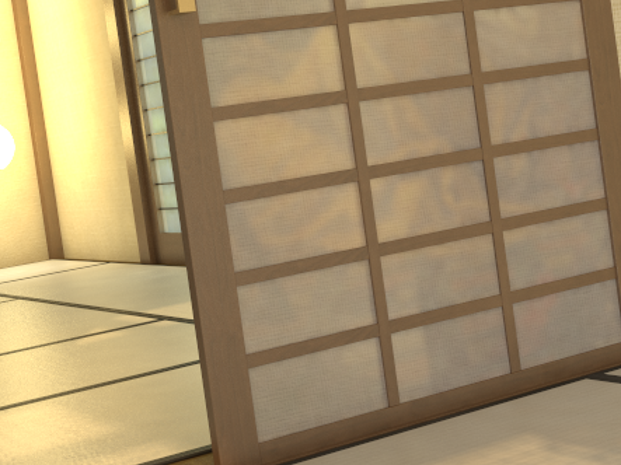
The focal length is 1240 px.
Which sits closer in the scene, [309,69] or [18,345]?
[309,69]

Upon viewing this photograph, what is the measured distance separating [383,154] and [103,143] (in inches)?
206

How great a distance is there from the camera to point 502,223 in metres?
3.11

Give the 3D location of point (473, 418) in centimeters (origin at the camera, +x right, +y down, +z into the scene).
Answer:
(37, 42, 291)

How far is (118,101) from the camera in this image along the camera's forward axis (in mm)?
7512

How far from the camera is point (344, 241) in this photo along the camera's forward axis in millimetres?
2856

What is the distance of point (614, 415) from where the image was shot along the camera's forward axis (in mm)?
2800

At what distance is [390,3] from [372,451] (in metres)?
1.03

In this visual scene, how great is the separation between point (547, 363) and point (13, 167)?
20.1ft

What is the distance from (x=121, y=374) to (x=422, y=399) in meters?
1.33

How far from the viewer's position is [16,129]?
8644mm

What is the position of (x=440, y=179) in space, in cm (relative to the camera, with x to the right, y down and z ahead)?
(31, -13, 301)

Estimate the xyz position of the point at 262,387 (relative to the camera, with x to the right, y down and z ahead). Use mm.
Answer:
(-106, 338, 2737)

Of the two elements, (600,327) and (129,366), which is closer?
(600,327)

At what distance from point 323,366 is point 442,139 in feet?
2.05

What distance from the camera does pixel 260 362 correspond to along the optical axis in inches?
107

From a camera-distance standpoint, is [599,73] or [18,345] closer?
[599,73]

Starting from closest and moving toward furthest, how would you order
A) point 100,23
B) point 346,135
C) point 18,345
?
point 346,135
point 18,345
point 100,23

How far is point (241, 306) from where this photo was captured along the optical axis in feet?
8.88

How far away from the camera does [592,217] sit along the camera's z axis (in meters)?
3.28

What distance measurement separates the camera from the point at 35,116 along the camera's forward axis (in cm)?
864

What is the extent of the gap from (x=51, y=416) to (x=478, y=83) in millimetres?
1489

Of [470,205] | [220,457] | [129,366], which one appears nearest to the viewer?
[220,457]
